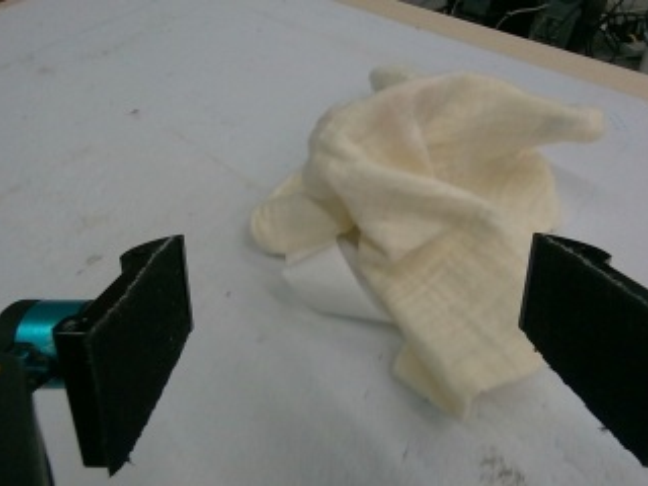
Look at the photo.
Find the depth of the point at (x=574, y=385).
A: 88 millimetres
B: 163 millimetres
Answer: A
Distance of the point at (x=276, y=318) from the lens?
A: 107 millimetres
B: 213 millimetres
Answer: B
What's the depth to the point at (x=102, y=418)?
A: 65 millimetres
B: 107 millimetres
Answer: A
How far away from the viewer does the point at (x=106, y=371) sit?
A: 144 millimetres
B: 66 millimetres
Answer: B
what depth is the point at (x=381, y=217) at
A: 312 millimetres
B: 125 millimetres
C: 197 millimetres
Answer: C
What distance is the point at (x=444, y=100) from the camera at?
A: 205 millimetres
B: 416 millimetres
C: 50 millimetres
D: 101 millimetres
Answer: A
